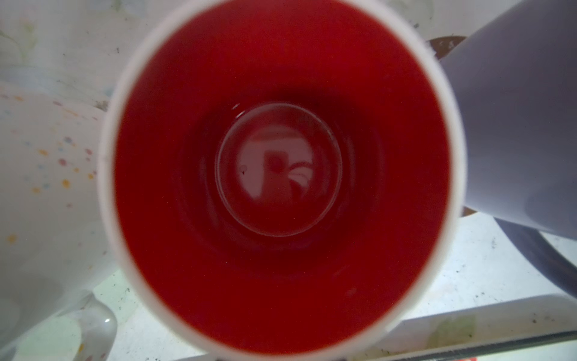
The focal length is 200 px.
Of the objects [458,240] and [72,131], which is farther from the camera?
[458,240]

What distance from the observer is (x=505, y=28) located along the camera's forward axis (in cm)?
6.7

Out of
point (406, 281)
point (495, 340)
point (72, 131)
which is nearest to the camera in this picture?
point (406, 281)

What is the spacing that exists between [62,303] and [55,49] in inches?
6.26

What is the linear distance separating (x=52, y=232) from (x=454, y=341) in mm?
241

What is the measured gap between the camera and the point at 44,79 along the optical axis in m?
0.14

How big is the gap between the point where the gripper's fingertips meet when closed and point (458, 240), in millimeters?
141

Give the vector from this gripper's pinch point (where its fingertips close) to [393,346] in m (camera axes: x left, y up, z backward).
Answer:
(-0.085, -0.070, -0.058)

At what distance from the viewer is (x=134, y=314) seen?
15.0 cm

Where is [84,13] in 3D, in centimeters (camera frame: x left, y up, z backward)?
(13.2, 10.0, -13.5)

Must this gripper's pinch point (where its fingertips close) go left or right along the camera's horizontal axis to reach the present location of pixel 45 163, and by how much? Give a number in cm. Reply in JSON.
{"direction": "left", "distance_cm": 6.7}

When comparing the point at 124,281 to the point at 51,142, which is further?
the point at 124,281

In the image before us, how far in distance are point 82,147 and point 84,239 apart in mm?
30

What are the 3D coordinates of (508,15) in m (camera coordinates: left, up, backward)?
(-0.077, 0.050, -0.069)

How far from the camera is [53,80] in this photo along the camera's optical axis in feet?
0.45

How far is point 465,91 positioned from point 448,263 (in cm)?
12.8

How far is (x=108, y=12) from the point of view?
13.6cm

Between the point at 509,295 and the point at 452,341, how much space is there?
0.173 ft

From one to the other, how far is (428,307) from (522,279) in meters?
0.07

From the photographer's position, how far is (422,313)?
0.497ft

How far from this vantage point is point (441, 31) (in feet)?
0.45

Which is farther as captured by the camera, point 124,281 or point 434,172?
point 124,281

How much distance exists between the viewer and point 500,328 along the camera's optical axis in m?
0.15

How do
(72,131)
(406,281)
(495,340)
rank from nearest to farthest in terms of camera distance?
(406,281)
(72,131)
(495,340)

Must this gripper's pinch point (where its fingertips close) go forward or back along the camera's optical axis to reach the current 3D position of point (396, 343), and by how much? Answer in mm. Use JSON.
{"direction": "forward", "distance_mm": 58}

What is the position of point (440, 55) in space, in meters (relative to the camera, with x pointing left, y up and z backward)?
(-0.100, 0.069, -0.127)

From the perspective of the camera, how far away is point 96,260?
7.5 centimetres
